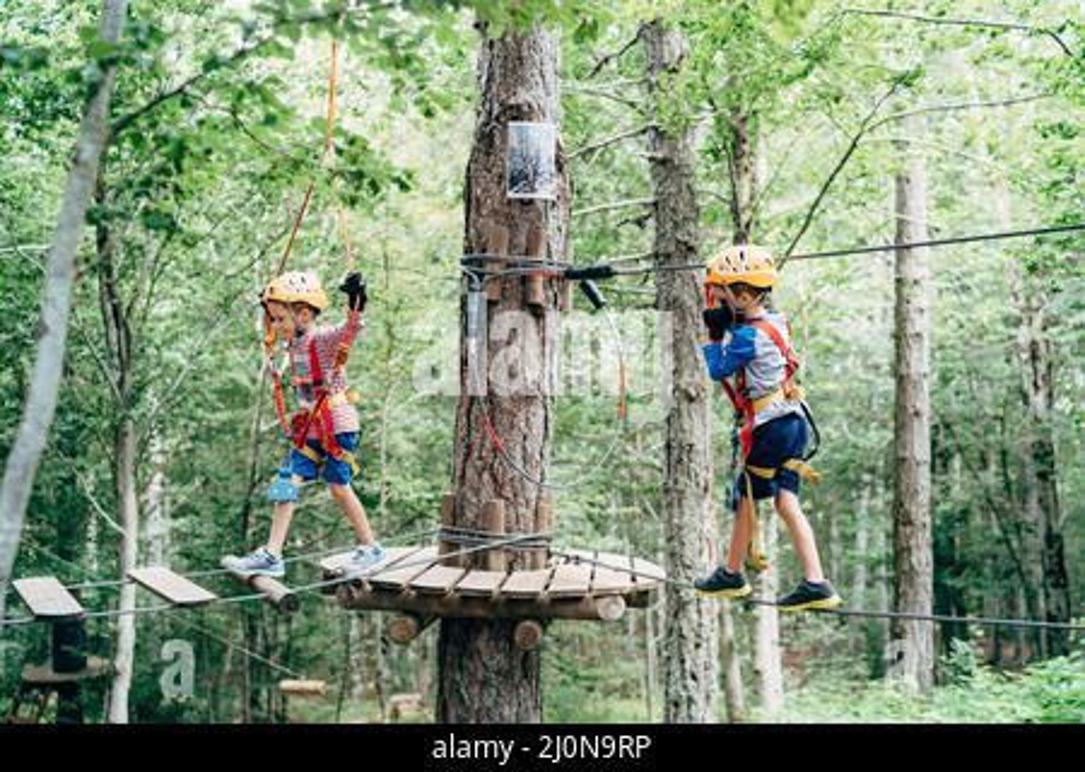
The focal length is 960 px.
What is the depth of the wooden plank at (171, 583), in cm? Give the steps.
Opposite edges: (134, 567), (204, 604)
Actual size: about 30.3 cm
Apparent size = sqrt((204 - 134)^2 + (604 - 567)^2) = 79 px
Depth = focal length * actual size / apparent size = 960 * 30.3 / 79 = 368.2 cm
